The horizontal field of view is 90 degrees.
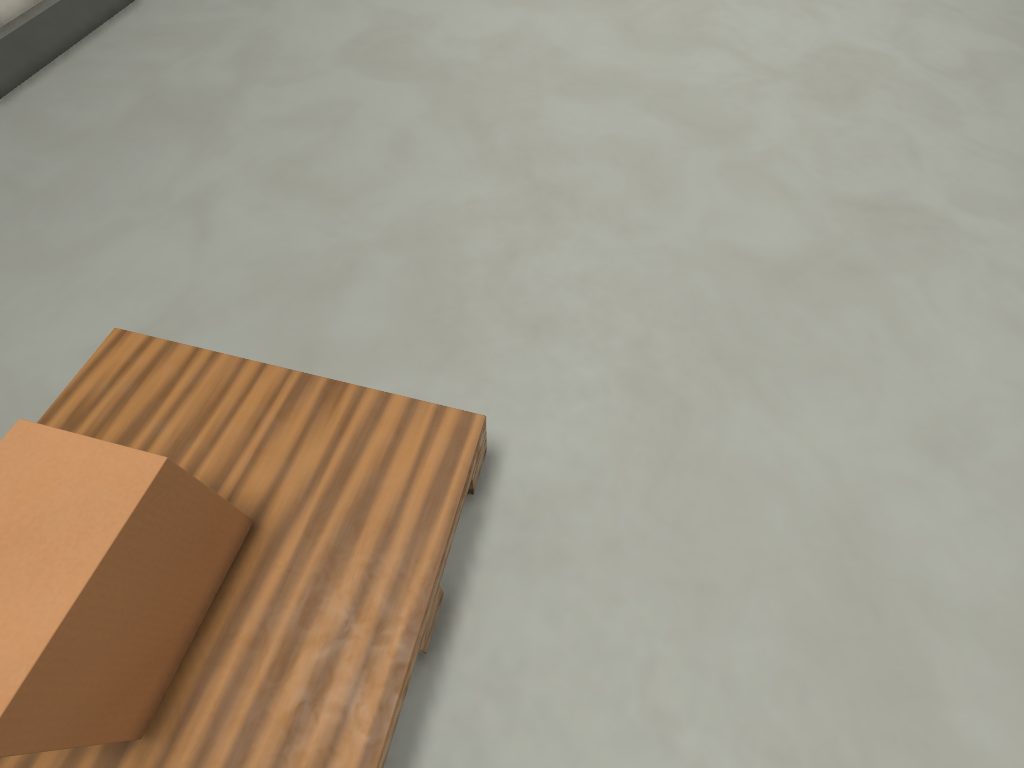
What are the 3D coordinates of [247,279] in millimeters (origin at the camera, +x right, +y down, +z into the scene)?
(-667, -264, 1297)

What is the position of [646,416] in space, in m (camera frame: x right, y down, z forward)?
(0.296, 0.072, 1.133)

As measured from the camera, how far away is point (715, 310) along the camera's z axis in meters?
1.30

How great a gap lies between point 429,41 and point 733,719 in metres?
2.23

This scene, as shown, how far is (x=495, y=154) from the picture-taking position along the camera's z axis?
1.59m

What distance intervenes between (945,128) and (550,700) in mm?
2171

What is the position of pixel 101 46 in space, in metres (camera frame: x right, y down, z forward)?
(-1.460, -1.200, 1.830)

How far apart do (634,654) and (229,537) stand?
2.261 feet

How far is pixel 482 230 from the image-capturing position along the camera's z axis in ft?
4.65

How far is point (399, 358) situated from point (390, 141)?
0.82m

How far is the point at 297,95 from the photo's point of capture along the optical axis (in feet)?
5.63

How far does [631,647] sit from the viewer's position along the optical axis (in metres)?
0.90

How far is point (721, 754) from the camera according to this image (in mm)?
822

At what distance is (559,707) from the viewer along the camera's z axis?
847 millimetres

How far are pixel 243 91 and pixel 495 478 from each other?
5.248ft

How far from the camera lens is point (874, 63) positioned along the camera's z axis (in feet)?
6.40

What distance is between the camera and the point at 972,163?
1649 millimetres

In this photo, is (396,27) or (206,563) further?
(396,27)

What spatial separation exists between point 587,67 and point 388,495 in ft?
5.71

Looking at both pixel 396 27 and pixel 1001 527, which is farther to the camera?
pixel 396 27

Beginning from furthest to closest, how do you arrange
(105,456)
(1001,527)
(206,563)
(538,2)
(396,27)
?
(538,2), (396,27), (1001,527), (206,563), (105,456)

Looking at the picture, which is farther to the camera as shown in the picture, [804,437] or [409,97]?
[409,97]

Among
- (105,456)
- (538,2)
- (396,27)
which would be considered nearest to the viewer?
(105,456)
